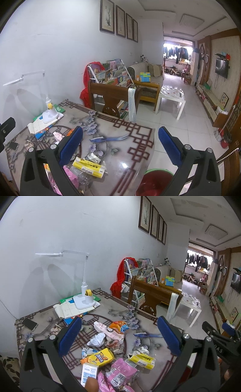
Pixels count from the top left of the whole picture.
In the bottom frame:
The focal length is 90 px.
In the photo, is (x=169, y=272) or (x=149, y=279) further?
(x=169, y=272)

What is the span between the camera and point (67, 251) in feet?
1.62

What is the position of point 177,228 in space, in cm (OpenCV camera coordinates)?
(204.2, -220.1, 220.8)

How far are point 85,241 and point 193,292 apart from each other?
439.9cm

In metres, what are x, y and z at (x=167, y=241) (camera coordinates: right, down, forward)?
(1.750, -1.800, 2.710)

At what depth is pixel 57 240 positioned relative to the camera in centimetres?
48.0

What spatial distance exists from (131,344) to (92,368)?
0.25 metres

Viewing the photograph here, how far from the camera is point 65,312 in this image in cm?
53.4

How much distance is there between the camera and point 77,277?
2.481 ft

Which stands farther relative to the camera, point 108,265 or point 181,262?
point 181,262

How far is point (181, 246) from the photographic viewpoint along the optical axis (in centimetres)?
253.3

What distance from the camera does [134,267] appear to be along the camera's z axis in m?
1.31

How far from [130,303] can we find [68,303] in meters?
0.52

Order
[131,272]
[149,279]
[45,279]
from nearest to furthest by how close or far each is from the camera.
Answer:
[45,279], [131,272], [149,279]

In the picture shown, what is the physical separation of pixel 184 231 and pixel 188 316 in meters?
2.81

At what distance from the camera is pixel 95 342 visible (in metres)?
0.37

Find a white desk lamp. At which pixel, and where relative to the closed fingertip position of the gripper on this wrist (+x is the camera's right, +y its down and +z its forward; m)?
(84, 286), offset (-0.269, -0.066, 0.545)

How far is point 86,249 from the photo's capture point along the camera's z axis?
714 mm
